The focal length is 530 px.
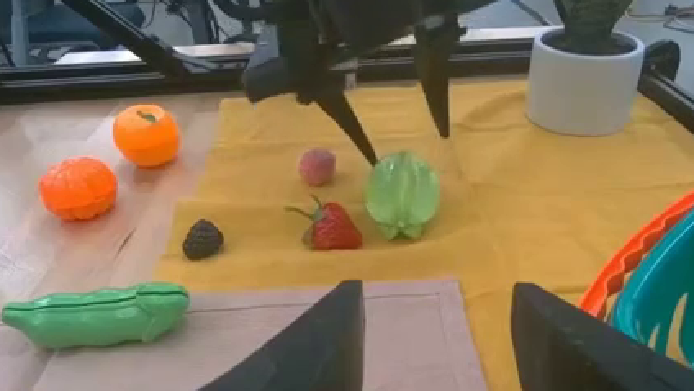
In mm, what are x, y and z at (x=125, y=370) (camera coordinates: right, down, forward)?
(-116, 92, 283)

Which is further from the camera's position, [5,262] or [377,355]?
[5,262]

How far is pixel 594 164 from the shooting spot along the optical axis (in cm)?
43.7

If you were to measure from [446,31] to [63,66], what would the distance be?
496mm

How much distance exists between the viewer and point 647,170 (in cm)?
42.3

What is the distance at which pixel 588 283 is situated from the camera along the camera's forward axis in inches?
12.40

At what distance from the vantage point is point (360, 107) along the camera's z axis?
22.38 inches

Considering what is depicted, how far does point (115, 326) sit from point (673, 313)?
0.282m

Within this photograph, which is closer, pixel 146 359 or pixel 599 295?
pixel 599 295

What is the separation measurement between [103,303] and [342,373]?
242mm

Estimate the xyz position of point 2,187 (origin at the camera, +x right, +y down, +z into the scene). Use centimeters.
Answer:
(-28.9, -0.6, 46.8)

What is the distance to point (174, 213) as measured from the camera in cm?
41.2

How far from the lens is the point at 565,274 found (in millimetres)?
324

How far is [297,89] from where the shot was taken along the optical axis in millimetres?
361

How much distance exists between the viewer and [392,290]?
0.323m

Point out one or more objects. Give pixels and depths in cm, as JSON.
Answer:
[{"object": "fruit", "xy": [401, 197], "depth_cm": 36.8}, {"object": "dark berry", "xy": [202, 239], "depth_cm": 36.1}]

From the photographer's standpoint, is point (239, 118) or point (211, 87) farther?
point (211, 87)

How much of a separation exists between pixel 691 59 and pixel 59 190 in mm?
3549
